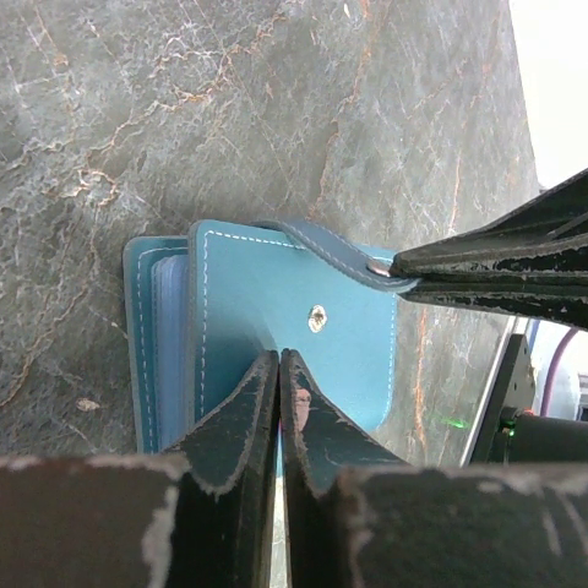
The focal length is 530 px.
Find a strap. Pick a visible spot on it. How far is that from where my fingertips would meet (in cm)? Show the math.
Where the fingertips would meet: at (275, 362), depth ≈ 14.9 cm
Strap: at (308, 233), depth ≈ 15.9 cm
Forward = object depth - fingertip depth = 15.9 - 14.9 = 1.0 cm
Right of the fingertips ≈ 1.0 cm
Down from the fingertips ≈ -3.7 cm
Total distance = √(forward² + right² + down²) = √(1.0² + 1.0² + (-3.7)²) = 4.0 cm
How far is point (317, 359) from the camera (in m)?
0.17
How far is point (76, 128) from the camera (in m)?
0.12
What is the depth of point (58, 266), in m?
0.12
